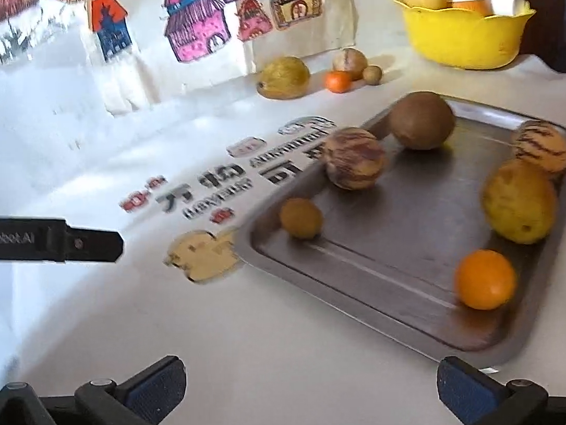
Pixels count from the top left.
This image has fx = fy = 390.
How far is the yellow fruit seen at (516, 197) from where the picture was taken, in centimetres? ~21.6 cm
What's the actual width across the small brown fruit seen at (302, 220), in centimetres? ~3.0 cm
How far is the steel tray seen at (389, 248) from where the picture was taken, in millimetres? ~264 mm
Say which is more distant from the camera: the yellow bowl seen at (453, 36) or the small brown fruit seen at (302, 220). the yellow bowl
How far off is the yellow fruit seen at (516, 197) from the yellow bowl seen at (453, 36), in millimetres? ~341 mm
